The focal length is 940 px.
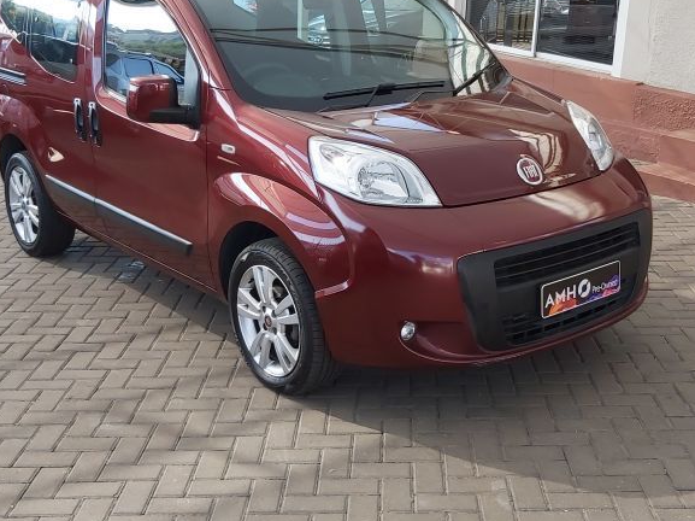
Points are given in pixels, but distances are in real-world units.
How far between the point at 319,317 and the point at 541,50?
634 centimetres

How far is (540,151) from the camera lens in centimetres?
388

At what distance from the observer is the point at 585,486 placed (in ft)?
11.1

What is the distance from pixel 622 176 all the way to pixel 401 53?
121 cm

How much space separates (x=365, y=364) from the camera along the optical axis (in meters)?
3.72

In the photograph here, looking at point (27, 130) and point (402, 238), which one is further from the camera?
point (27, 130)

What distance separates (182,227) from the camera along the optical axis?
4390 mm

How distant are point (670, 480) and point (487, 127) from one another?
158 centimetres

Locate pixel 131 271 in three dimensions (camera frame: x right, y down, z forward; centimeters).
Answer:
(-130, 7, 573)

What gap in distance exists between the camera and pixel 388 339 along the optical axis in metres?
3.60

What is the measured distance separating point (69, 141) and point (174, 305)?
105 cm

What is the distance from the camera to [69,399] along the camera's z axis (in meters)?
4.15

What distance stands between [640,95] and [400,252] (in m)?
5.21

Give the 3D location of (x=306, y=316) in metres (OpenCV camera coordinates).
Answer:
(-0.16, 0.22, 3.76)

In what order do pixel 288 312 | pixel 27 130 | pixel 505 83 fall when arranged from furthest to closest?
pixel 27 130, pixel 505 83, pixel 288 312

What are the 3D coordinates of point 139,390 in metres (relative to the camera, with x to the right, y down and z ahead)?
(-0.92, 0.57, 4.22)

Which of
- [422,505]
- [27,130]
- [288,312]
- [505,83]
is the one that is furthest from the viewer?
[27,130]

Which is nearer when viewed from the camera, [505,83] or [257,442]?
[257,442]

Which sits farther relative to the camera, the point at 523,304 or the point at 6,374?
the point at 6,374

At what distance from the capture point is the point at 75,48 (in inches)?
198

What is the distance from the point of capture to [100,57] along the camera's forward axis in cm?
483

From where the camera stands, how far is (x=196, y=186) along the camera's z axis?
424 centimetres

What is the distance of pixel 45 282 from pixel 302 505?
2.87 m
